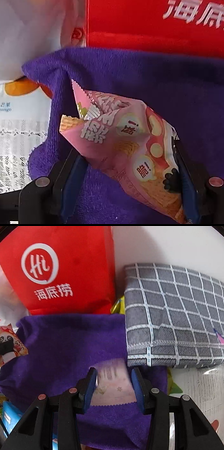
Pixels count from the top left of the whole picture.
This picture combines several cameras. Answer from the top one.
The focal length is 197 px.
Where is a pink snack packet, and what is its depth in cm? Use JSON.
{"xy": [128, 143], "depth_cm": 9.1}
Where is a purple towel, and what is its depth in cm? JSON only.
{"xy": [212, 102], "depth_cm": 21.2}
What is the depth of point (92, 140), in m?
0.090
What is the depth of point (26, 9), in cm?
12.6
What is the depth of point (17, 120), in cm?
16.7
